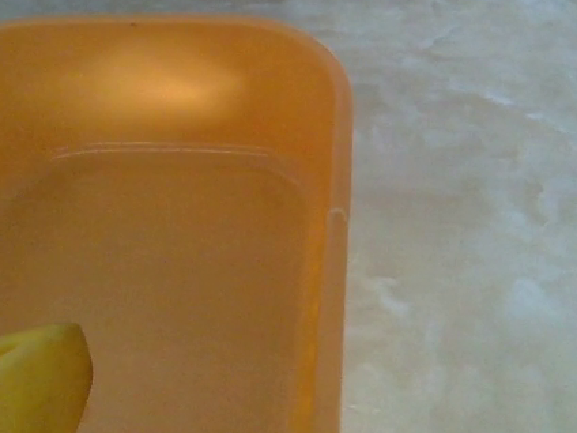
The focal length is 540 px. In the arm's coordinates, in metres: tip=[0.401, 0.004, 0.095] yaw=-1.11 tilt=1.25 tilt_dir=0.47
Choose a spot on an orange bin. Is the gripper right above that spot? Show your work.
Orange bin: at (135, 180)
Where the gripper would land: (357, 389)
Offset right in the image: about -0.092 m
Offset up in the image: about 0.109 m
Image right, in the arm's axes = (cos(yaw), sin(yaw)) = (cos(-1.11), sin(-1.11)) = (0.445, -0.896)
Image up, in the arm's axes = (-sin(yaw), cos(yaw)) = (0.896, 0.445)
Move = offset right * image right + offset up * image up = -0.092 * (0.445, -0.896) + 0.109 * (0.896, 0.445) = (0.057, 0.131) m
Target = tip + move = (0.401, 0.004) + (0.057, 0.131) = (0.458, 0.135) m
Distance to move = sqrt(0.057^2 + 0.131^2) = 0.143 m
Lined up (within 0.02 m)? 0.143 >= 0.02, so no
